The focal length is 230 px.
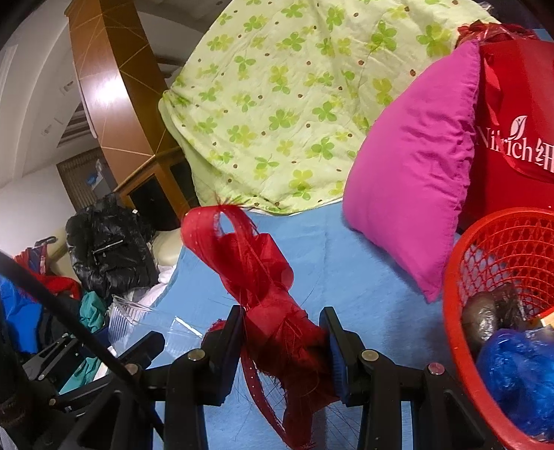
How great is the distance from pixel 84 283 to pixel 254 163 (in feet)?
2.743

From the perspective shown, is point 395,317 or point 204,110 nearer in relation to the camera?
point 395,317

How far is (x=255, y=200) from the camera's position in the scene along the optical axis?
85.0cm

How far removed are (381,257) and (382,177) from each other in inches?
5.51

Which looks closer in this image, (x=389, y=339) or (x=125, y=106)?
(x=389, y=339)

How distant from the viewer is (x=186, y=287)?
0.604 meters

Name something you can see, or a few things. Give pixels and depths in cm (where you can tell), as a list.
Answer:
- pink pillow [415, 181]: 26.3 cm
- red basket [507, 323]

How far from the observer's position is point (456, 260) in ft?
0.447

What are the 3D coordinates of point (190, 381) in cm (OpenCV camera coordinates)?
(-2.8, 4.8, 5.6)

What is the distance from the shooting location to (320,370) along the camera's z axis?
0.282ft

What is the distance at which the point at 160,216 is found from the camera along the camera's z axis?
3.666 feet

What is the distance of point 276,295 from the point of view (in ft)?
0.366

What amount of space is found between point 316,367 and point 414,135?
324 mm

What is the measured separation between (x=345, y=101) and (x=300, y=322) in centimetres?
91.8

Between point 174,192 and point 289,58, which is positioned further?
point 174,192

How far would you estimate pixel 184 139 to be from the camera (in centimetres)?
106.7

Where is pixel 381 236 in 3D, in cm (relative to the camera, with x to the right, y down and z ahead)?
(16.7, 1.6, 34.1)

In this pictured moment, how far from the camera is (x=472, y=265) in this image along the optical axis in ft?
0.503
